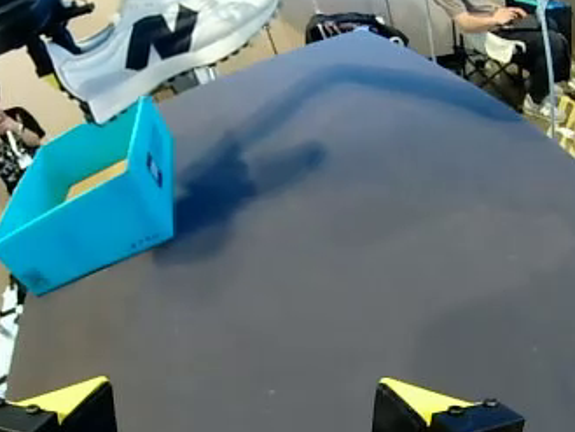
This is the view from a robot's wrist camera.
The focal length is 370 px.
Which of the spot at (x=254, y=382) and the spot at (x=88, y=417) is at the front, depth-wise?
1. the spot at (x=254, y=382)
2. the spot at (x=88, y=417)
2.
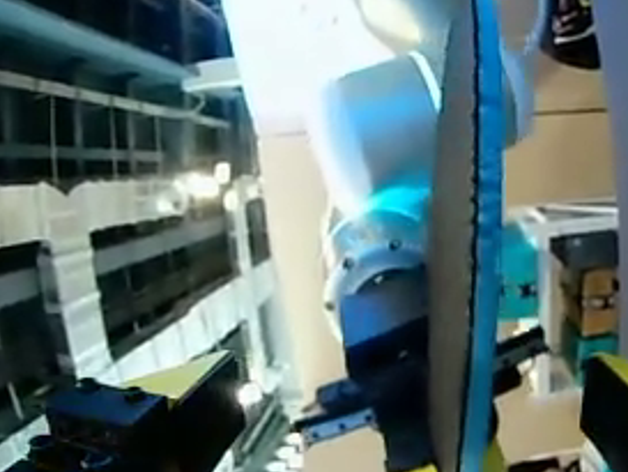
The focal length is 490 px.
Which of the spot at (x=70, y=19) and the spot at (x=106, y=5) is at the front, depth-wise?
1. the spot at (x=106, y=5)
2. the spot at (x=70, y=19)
2.
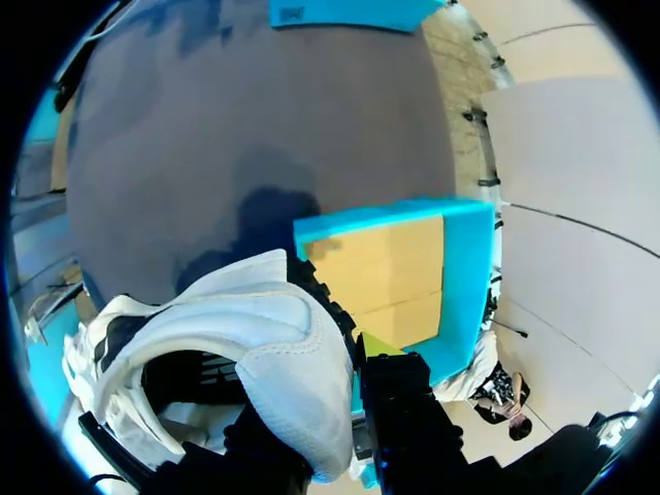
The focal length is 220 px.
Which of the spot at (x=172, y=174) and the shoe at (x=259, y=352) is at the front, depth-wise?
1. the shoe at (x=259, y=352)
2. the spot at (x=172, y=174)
1.
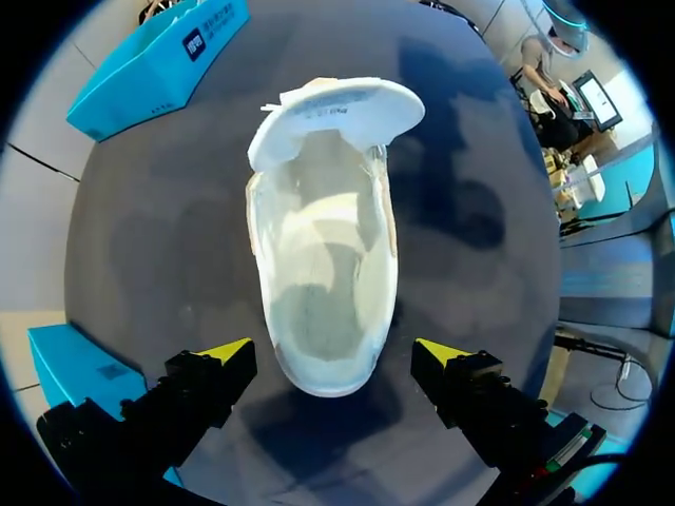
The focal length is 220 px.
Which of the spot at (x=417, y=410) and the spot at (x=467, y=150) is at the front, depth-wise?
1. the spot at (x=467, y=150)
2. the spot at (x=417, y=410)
2.
